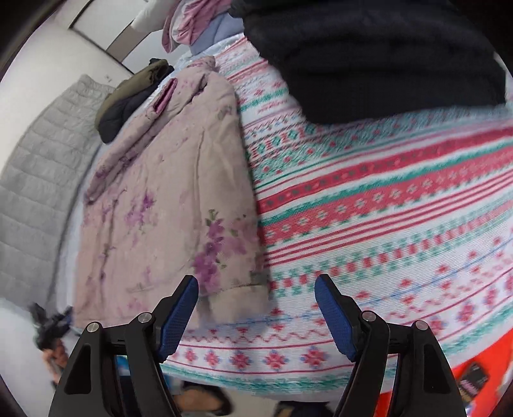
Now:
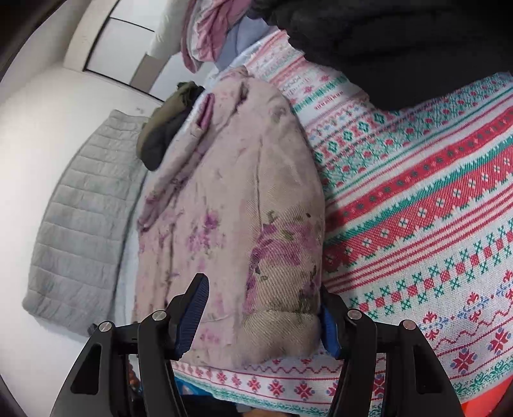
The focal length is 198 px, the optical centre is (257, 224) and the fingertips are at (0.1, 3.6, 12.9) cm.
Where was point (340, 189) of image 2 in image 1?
[258, 185]
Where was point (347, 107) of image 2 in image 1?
[285, 115]
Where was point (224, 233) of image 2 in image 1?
[157, 212]
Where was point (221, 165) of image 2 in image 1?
[164, 150]
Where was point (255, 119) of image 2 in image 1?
[203, 113]
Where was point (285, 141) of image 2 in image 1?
[225, 140]
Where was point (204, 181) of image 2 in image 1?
[149, 163]
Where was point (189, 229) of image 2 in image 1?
[128, 206]
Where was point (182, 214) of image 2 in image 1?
[125, 191]
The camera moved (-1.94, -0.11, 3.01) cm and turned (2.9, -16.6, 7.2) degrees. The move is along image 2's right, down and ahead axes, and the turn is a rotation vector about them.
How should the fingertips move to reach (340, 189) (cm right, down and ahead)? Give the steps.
Same point in image 1: (258, 185)
Lens distortion: too large to triangulate
Estimated depth ≈ 15.4 cm
Right of the camera ≈ 7.0 cm
Down from the camera ≈ -3.0 cm
From the fingertips = (right, down, depth) − fingertips = (7.0, -3.0, 15.4) − (0.1, 3.6, 12.9) = (6.9, -6.6, 2.5) cm
Between the fingers? no
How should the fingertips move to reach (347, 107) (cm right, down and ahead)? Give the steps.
Same point in image 1: (285, 115)
Lens distortion: too large to triangulate
Estimated depth ≈ 16.9 cm
Right of the camera ≈ 9.7 cm
Down from the camera ≈ -12.5 cm
From the fingertips = (right, down, depth) − fingertips = (9.7, -12.5, 16.9) − (0.1, 3.6, 12.9) = (9.6, -16.1, 4.0) cm
Between the fingers? no
